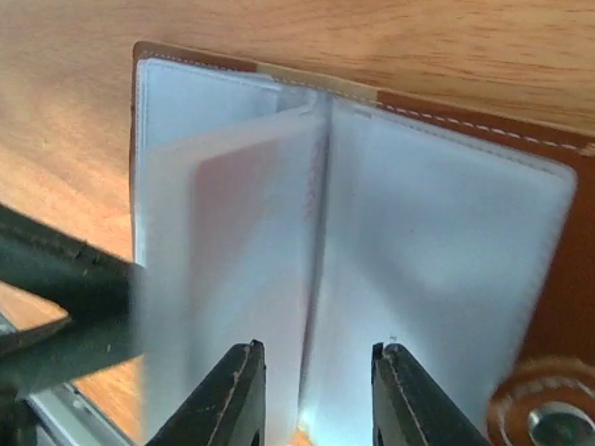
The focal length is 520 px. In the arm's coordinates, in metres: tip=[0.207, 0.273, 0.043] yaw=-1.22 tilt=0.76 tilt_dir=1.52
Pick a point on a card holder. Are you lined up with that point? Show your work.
Card holder: pixel (323, 217)
Where the gripper would land if lowered vertically: (394, 326)
Error right in the picture ≈ -0.020 m
Error up in the picture ≈ 0.021 m
Picture right, in the arm's axes = (cos(yaw), sin(yaw)) = (cos(-1.22), sin(-1.22)) = (0.344, -0.939)
Picture up, in the arm's axes = (-sin(yaw), cos(yaw)) = (0.939, 0.344)
Move = error right × picture right + error up × picture up = -0.020 × (0.344, -0.939) + 0.021 × (0.939, 0.344) = (0.013, 0.026) m
New position = tip + move = (0.207, 0.273) + (0.013, 0.026) = (0.220, 0.299) m
Length of the move = √(0.013² + 0.026²) = 0.029 m
Lined up (within 0.02 m)? 0.029 ≥ 0.02, so no
